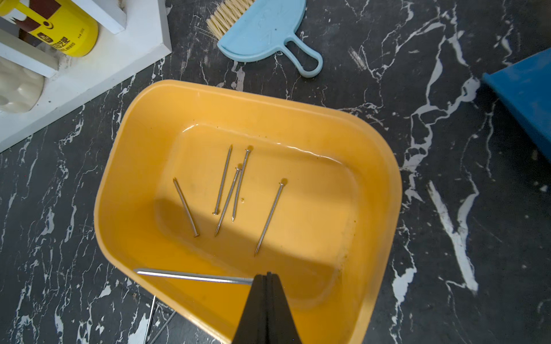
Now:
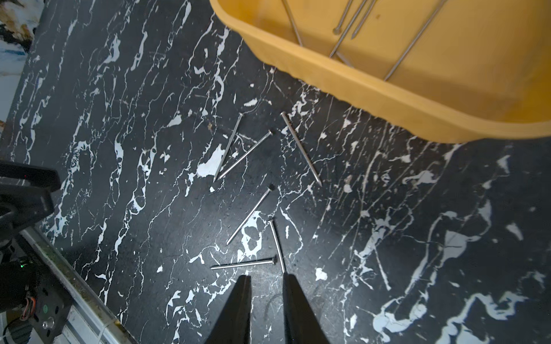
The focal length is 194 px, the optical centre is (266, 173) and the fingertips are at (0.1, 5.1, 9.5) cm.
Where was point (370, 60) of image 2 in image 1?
[242, 239]
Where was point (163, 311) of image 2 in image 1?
out of view
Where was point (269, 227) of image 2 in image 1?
out of view
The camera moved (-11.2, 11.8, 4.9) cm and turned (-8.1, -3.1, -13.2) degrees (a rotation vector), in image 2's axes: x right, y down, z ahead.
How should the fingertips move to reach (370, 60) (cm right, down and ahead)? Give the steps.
In image 1: (242, 239)
Lens distortion: small, but non-square pixels can throw off triangulation
Depth by eye ≈ 16.5 cm
Right of the camera ≈ 8.9 cm
Down from the camera ≈ -9.0 cm
From the fingertips = (right, down, depth) − fingertips = (8.9, -9.0, 16.5) − (0.1, 5.1, 9.5) = (8.8, -14.1, 7.0) cm
Between the fingers? no
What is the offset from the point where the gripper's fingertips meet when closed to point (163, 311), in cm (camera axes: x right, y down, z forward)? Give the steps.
In image 1: out of view, so can't triangulate
Depth by eye ≈ 22.1 cm
Right of the camera ≈ -11.8 cm
Down from the camera ≈ 14.7 cm
From the fingertips = (right, down, depth) − fingertips = (-11.8, 14.7, 22.1) − (0.1, 5.1, 9.5) = (-11.9, 9.6, 12.6) cm
Between the fingers? no
